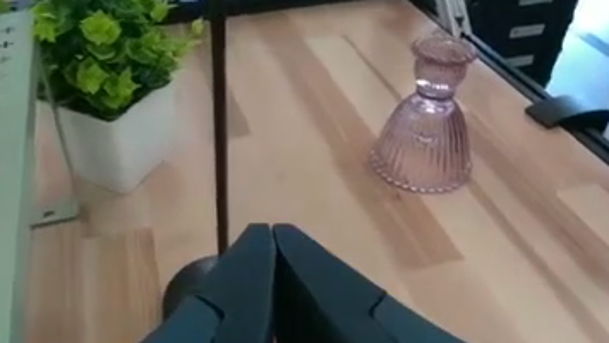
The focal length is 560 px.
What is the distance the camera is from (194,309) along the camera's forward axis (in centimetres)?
7.0

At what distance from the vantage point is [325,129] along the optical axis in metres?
0.451

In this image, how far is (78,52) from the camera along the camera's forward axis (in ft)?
0.967

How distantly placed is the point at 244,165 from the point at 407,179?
11.6 centimetres

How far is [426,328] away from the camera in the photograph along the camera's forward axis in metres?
0.069

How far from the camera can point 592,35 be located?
2.556 metres

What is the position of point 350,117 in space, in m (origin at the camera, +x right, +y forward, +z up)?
(0.036, 0.465, 0.045)

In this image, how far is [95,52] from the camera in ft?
0.944

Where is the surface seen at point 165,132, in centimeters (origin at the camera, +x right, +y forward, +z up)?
(-10.1, 39.1, 2.8)

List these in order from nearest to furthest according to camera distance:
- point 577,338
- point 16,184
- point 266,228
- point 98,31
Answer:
point 266,228 → point 16,184 → point 98,31 → point 577,338

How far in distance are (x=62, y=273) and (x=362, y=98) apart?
28.6 centimetres

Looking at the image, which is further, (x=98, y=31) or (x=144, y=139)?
(x=144, y=139)

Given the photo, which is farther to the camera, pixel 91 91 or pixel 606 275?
pixel 606 275

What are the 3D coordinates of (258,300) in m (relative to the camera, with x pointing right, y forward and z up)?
(-0.006, 0.073, -0.017)

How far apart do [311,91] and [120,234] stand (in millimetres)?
220

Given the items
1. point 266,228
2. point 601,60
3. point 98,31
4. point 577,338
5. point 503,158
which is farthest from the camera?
point 601,60

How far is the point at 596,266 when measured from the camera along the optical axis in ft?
1.165

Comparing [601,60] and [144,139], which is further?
[601,60]

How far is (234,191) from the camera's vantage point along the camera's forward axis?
1.277ft

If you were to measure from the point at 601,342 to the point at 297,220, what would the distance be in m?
0.177

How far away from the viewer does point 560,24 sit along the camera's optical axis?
0.752m

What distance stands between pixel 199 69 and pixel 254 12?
0.437ft

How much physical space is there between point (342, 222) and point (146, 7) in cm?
18.4
